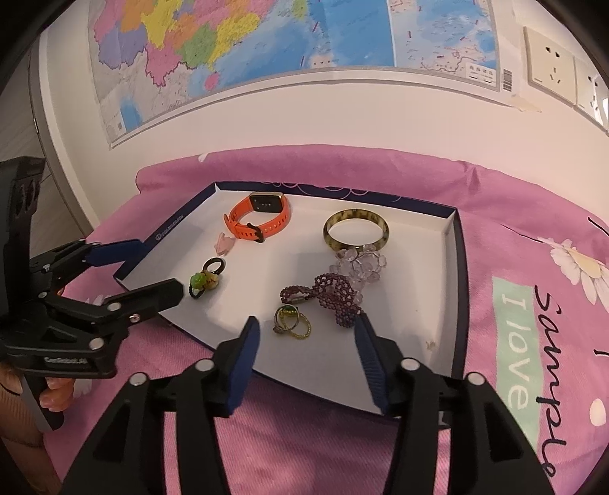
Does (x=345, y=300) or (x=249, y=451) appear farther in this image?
(x=345, y=300)

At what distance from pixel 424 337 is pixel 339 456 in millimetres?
94

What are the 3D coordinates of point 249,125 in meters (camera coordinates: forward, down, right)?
(0.317, -0.221, -0.090)

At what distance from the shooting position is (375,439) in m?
0.099

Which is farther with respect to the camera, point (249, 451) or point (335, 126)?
point (335, 126)

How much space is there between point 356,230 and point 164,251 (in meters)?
0.216

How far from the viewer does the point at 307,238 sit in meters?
0.223

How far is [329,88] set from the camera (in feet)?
0.786

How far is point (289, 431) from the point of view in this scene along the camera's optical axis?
4.31 inches

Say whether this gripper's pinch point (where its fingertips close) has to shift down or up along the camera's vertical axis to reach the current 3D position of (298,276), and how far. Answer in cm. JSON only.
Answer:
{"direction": "up", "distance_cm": 2.6}

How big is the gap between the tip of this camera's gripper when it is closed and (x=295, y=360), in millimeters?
30

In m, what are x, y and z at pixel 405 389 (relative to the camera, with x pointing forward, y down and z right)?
(0.065, 0.042, 0.033)

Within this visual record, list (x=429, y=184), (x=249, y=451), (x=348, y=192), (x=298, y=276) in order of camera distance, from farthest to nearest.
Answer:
(x=429, y=184)
(x=348, y=192)
(x=298, y=276)
(x=249, y=451)

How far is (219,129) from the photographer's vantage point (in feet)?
1.115

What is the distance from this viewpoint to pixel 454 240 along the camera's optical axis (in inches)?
6.83

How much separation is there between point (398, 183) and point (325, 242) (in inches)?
5.67

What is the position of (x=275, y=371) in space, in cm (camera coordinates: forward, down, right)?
(13.8, 6.9, -2.0)

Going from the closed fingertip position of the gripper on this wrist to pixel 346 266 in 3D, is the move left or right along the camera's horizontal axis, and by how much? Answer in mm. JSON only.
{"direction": "right", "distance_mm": 29}

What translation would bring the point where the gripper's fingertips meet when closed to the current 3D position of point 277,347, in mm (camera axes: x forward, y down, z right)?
(21, 20, -20)

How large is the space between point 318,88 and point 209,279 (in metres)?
0.269

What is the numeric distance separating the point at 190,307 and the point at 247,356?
119mm

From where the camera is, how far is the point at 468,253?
0.183 meters

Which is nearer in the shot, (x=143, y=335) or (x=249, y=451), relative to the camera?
(x=249, y=451)

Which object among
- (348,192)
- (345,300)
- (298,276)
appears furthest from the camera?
(348,192)

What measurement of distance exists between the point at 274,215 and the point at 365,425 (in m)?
0.223

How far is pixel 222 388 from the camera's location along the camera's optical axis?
67mm

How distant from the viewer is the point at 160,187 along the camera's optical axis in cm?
44.0
